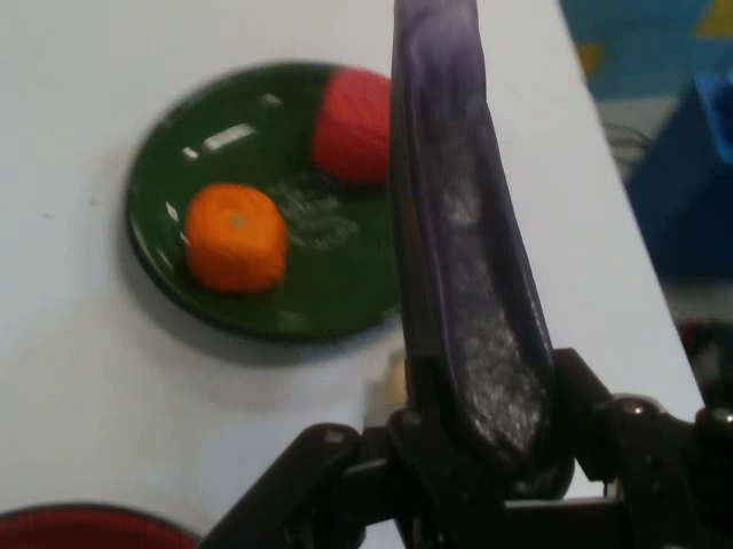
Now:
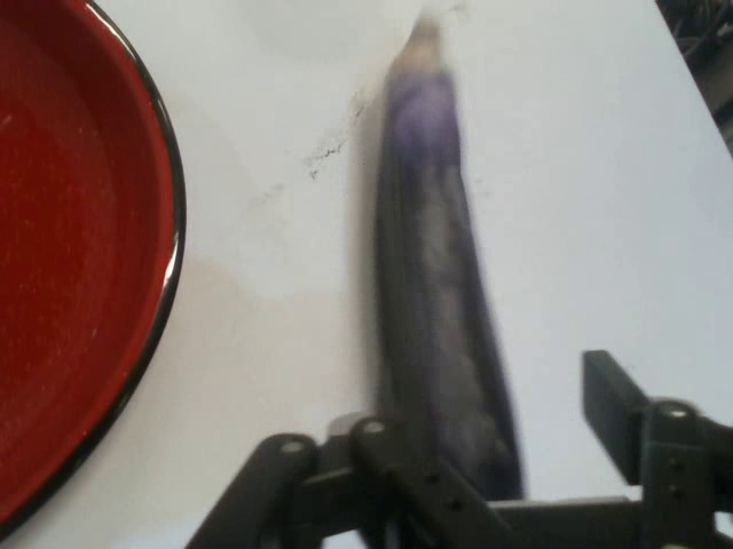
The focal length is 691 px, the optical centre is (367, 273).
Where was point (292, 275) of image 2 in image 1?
out of view
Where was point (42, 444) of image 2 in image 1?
out of view
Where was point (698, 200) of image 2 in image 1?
out of view
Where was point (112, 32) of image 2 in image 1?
out of view
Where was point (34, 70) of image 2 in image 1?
out of view
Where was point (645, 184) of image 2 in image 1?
out of view
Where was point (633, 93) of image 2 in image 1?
out of view
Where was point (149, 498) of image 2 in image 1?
out of view
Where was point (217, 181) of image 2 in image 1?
out of view
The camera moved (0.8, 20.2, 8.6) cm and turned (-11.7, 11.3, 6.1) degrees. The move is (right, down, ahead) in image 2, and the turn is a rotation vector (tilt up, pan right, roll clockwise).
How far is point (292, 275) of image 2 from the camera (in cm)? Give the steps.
Match in image 1: out of view, so can't triangulate
Depth ≈ 26.7 cm
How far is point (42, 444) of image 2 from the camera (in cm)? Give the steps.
Match in image 1: out of view, so can't triangulate
Depth ≈ 21.9 cm
